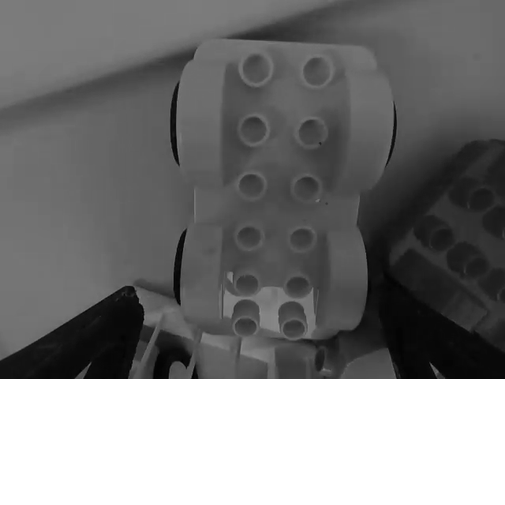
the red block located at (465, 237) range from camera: 9.9 centimeters
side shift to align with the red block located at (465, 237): right 6.6 centimeters
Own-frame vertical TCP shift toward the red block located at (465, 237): up
